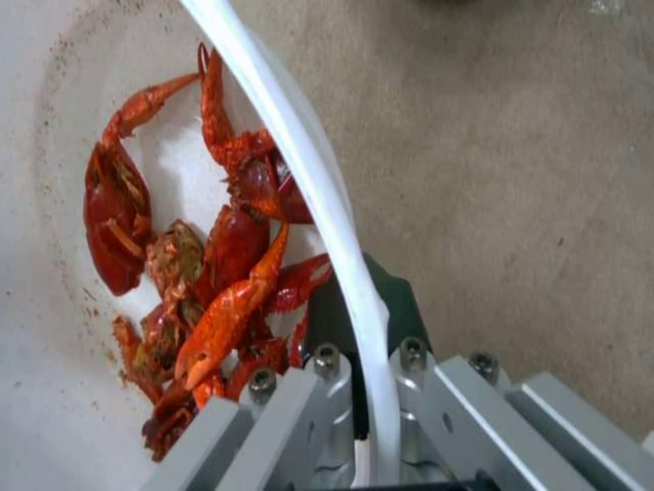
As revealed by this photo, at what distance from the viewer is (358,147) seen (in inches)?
29.75

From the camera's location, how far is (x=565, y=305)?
61.5cm

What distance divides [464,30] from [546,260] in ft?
1.193

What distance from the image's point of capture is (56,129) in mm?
180

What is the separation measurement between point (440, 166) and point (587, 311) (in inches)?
13.13

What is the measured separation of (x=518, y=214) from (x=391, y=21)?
38.8 centimetres

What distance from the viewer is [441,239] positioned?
706 millimetres

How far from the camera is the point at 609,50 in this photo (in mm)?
554

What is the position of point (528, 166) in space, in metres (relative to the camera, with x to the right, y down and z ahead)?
(0.378, -0.111, 0.624)

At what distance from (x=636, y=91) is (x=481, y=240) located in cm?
29.6

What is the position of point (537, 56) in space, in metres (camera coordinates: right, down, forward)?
(0.380, -0.256, 0.600)

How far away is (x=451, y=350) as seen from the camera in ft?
2.348

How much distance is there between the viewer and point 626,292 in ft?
1.932

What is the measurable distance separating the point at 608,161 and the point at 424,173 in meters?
0.312

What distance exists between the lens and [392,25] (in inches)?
27.22

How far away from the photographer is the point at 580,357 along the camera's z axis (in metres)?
0.618

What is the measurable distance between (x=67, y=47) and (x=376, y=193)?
2.079 ft

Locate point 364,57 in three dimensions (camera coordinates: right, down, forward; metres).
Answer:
(0.080, -0.305, 0.723)
